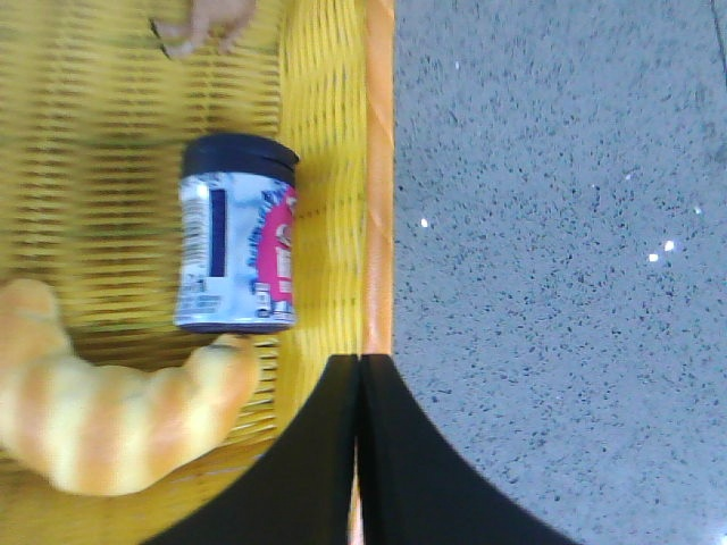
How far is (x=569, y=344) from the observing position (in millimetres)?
303

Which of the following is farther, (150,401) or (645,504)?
(645,504)

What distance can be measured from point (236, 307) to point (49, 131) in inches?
5.00

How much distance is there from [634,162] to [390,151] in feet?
0.574

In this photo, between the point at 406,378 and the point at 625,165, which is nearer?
the point at 406,378

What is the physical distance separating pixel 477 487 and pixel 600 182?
287mm

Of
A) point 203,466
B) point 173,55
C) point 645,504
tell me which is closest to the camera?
point 203,466

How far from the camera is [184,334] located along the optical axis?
256 millimetres

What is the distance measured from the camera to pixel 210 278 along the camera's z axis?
219 mm

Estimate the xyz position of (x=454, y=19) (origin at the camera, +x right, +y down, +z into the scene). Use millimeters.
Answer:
(53, -134, 315)

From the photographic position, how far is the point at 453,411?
28.6cm

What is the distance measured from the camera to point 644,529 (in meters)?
0.300

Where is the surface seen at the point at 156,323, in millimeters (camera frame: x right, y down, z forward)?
(-92, 29, 255)

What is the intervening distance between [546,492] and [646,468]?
0.196 feet

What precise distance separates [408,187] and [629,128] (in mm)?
140

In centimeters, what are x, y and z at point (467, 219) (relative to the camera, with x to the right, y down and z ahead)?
(5.8, -2.1, 30.1)

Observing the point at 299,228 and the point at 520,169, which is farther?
the point at 520,169

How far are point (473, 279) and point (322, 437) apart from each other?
0.745ft

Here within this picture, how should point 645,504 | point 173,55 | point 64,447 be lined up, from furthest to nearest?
1. point 645,504
2. point 173,55
3. point 64,447

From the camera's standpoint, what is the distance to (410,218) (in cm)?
29.4

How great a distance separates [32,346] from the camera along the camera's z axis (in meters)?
0.220

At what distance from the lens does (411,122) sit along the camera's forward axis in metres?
0.301

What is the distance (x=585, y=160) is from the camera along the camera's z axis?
0.319 metres
